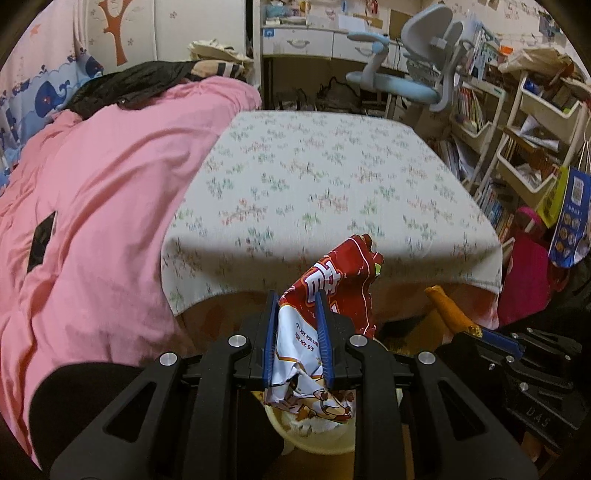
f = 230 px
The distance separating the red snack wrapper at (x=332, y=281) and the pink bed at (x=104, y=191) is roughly 0.30 meters.
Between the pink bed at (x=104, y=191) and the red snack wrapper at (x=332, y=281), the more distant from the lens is the pink bed.
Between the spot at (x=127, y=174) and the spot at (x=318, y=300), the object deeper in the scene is the spot at (x=127, y=174).
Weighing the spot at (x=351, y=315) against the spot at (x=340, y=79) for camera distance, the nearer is the spot at (x=351, y=315).
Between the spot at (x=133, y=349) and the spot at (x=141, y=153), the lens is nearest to the spot at (x=133, y=349).
